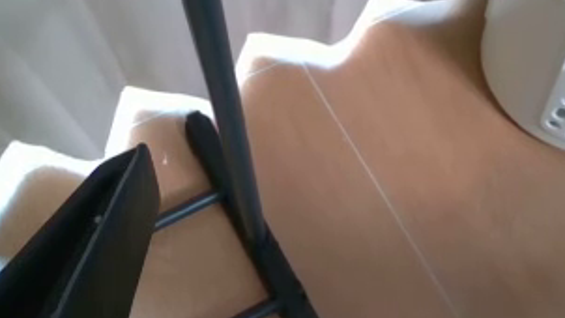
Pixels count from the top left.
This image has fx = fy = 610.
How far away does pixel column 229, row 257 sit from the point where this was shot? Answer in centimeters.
Looks like 79.6 centimeters.
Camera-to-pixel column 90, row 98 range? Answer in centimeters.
The camera is 76.7 centimeters from pixel column 90, row 98.
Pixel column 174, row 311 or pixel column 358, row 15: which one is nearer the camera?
That would be pixel column 174, row 311.
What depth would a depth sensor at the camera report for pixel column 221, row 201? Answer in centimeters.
Around 81.7 centimeters.
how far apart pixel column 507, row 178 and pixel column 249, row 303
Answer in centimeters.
roughly 39.0 centimeters
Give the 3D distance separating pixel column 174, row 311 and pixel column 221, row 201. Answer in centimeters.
15.3 centimeters
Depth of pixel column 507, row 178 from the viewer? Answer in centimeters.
82.8 centimeters.
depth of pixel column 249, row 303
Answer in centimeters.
Roughly 76.8 centimeters from the viewpoint.
